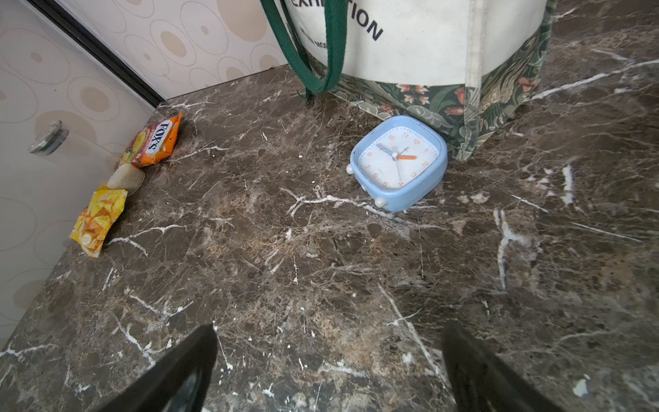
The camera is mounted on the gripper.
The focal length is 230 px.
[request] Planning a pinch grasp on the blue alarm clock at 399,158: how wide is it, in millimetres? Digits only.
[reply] 93
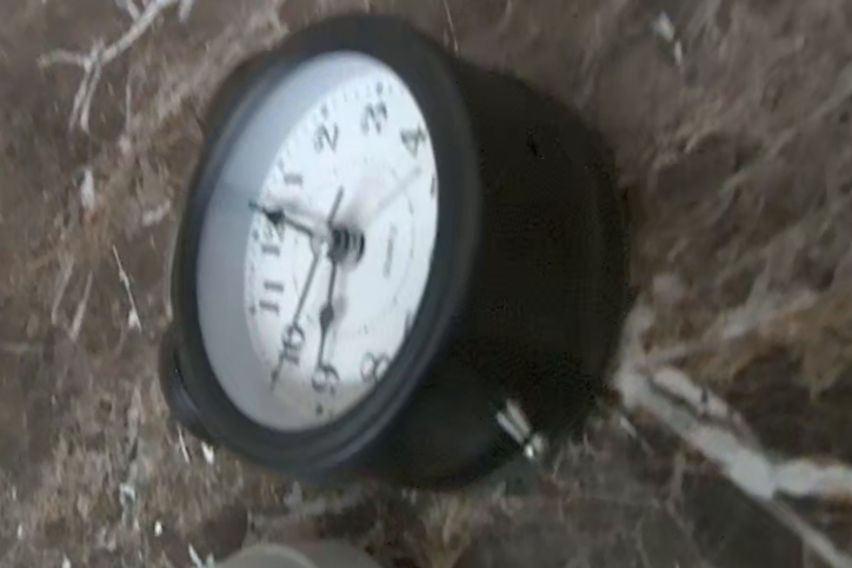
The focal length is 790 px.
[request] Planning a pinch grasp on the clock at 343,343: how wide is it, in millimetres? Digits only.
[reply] 94
